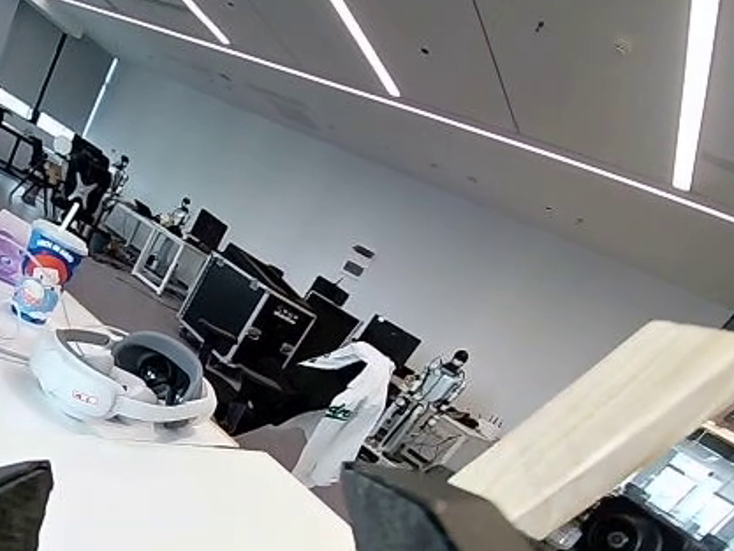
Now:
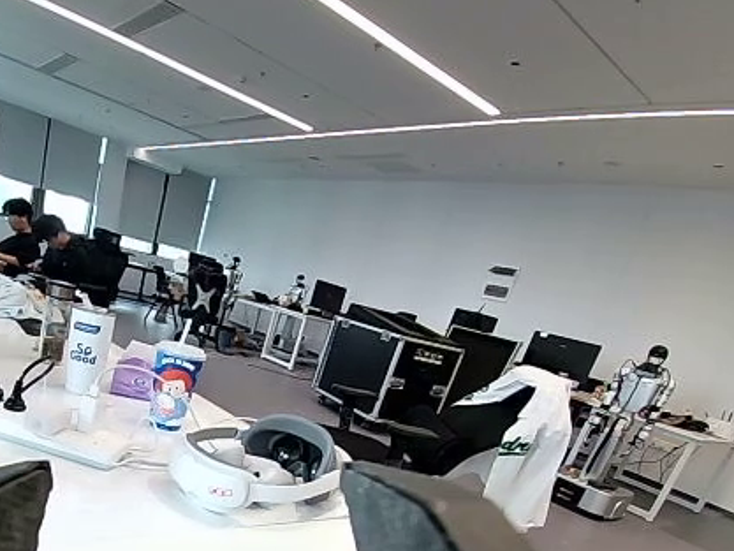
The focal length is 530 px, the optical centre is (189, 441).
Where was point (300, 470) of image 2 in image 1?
[164, 393]
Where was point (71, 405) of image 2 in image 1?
out of view
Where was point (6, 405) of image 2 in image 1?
out of view
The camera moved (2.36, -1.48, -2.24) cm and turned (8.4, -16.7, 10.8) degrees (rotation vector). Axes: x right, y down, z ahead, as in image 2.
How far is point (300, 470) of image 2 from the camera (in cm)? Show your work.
In image 1: (164, 393)
Lens distortion: small
Without the rotation = (164, 393) rotated by (-8.4, 16.7, -10.8) degrees = (319, 461)
Shift in x = 319 − 300 = 19 px
Pixels from centre = 319 − 189 = 130 px
Depth = (focal length × move right − pixels from centre × move ahead) / shift = (530 × 2.36 − 130 × (-2.24)) / 19 = (1250.8 − (-291.2)) / 19 = 1542 / 19 = 81.2 cm
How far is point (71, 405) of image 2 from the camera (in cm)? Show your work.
In image 1: out of view, so can't triangulate
Depth by eye ≈ 78.2 cm
